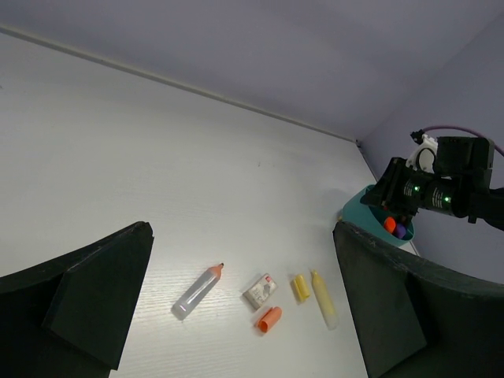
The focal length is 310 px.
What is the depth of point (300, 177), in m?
0.741
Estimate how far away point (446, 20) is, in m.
0.758
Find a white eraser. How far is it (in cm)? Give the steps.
Position in the image: (264, 287)
Opposite edges: (254, 283), (267, 298)
Span in the image = √((267 - 254)² + (298 - 283)²) = 20 px
Actual span ≈ 3.0 cm
Distance from the camera = focal length × actual span / span in the image = 310 × 3.0 / 20 = 46.5 cm
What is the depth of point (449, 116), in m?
0.852
